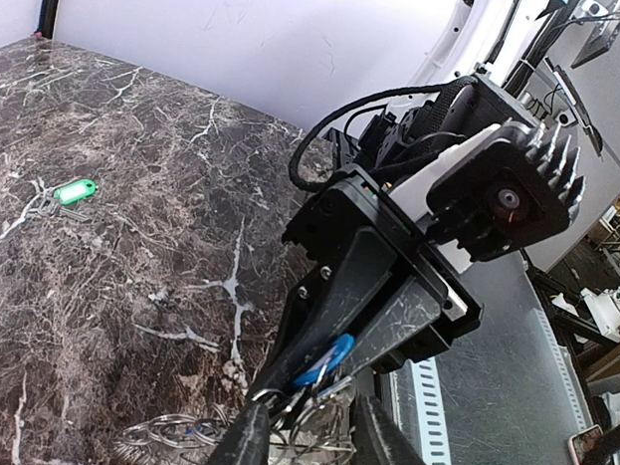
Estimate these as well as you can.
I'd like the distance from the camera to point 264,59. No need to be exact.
roughly 62 centimetres

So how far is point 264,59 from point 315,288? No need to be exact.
roughly 60 centimetres

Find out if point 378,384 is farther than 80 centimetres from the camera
no

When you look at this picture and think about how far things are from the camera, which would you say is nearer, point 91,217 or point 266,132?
point 91,217

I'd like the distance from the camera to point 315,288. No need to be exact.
roughly 16 centimetres

